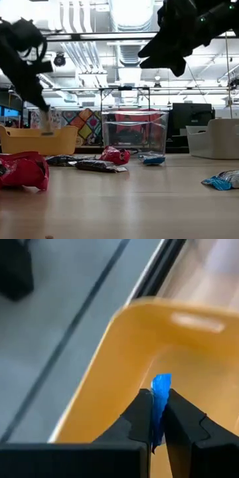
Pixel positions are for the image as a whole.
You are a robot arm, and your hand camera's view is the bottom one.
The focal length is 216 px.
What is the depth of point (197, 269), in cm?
27.8
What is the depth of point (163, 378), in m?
0.097
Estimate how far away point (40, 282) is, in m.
1.944
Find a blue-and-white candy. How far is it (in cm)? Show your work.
Pixel: (159, 398)
Edge pixels: (156, 446), (161, 374)
Size in pixels = sqrt((161 - 156)^2 + (446 - 374)^2) = 72 px
Actual size: about 3.1 cm
Depth = focal length * actual size / size in pixels = 216 * 3.1 / 72 = 9.3 cm
